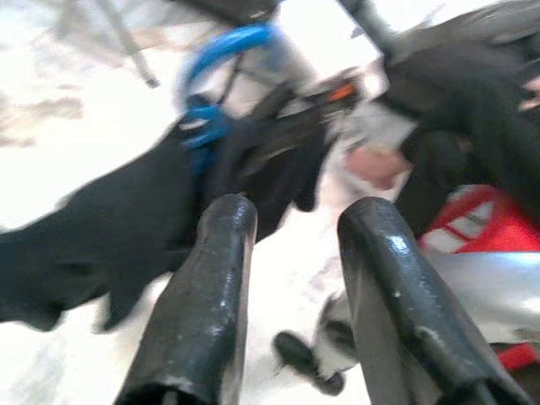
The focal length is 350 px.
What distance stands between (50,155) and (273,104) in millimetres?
956

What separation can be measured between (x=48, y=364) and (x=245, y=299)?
2.701 ft

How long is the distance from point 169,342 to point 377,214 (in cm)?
5.5

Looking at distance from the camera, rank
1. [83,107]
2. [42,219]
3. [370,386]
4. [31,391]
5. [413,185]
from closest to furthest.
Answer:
[370,386]
[42,219]
[31,391]
[413,185]
[83,107]

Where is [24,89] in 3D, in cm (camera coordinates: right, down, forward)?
(-77.4, -35.3, 105.9)

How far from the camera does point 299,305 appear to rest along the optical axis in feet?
3.006

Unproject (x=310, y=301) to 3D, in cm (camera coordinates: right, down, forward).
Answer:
(9.9, 26.7, 92.6)

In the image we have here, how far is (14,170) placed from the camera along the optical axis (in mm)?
904

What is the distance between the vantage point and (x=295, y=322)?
34.95 inches

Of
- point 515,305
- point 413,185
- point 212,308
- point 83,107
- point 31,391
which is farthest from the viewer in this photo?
point 83,107

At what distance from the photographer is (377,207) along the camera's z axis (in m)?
0.089

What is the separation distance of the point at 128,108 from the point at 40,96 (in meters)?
0.258

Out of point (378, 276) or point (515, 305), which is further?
point (515, 305)

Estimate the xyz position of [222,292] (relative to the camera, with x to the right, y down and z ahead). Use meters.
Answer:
(-0.009, 0.016, 0.060)

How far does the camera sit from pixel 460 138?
0.855 metres

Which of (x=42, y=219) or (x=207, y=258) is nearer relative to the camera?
(x=207, y=258)

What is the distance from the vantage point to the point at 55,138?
0.981 m

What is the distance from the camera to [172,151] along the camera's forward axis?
214 millimetres

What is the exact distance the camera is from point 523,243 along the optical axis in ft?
2.319

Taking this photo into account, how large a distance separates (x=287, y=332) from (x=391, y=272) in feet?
2.746

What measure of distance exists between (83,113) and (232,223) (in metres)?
1.162

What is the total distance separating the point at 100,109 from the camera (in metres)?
1.078

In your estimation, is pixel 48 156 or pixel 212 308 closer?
pixel 212 308
